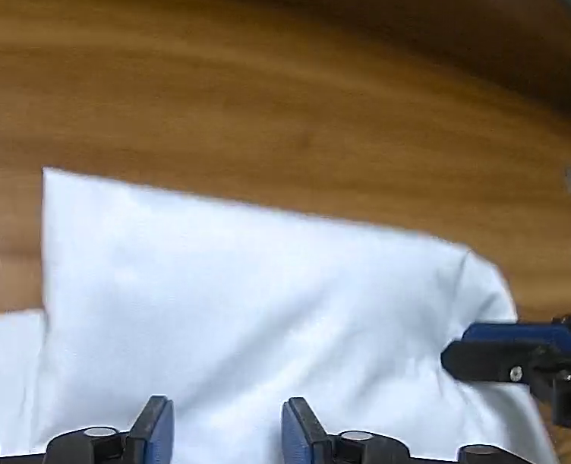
Input: distance camera the surface at x=214, y=4
Measure in mm. A rough figure will do.
Output: 427
Input: camera distance: the surface at x=173, y=4 less than the surface at x=566, y=189? Return a boolean.
Output: True
Input: What's the camera depth reading for the surface at x=410, y=222 in mm? A rough figure will do.
Output: 393
Input: How much distance lies between the surface at x=239, y=55 and the surface at x=410, y=222, point to point in mm? A rough figure will do.
Output: 173
